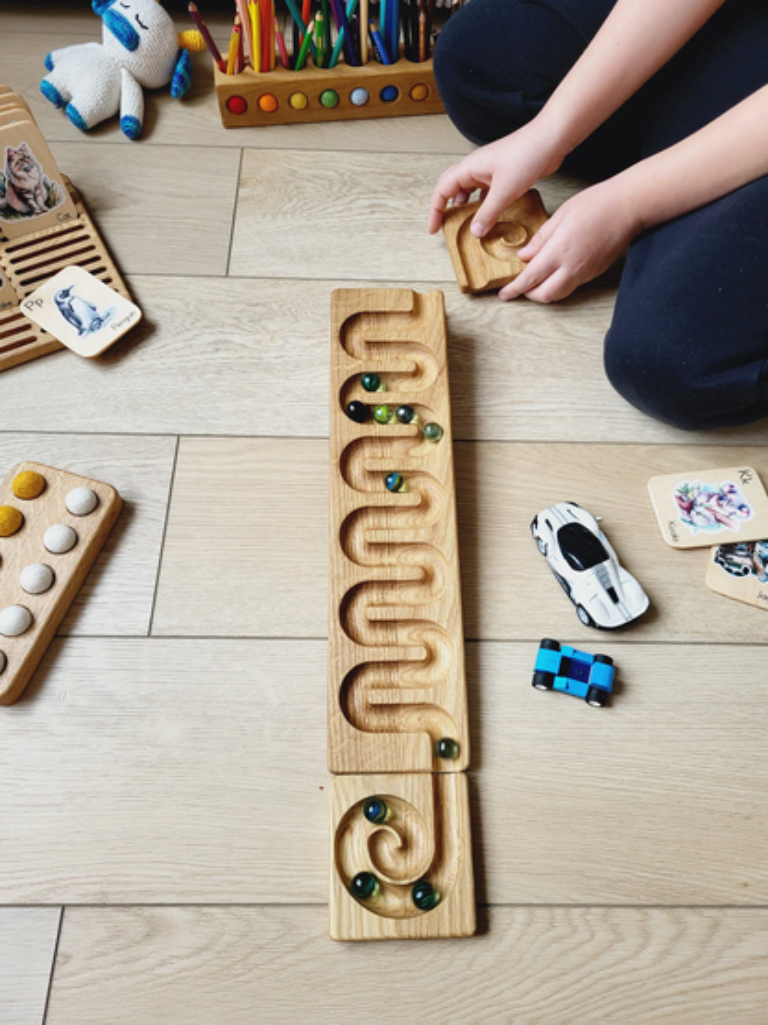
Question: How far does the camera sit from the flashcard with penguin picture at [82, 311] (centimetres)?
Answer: The camera sees the flashcard with penguin picture at [82, 311] at a depth of 92.2 cm.

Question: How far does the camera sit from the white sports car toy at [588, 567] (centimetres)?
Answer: The camera sees the white sports car toy at [588, 567] at a depth of 82.2 cm.

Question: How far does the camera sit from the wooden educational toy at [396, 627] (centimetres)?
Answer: The camera sees the wooden educational toy at [396, 627] at a depth of 81.1 cm.

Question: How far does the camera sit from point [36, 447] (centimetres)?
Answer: The camera sees point [36, 447] at a depth of 89.1 cm.

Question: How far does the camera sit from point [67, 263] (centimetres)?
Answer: The camera sees point [67, 263] at a depth of 95.3 cm.

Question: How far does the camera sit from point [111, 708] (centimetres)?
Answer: The camera sees point [111, 708] at a depth of 80.6 cm.

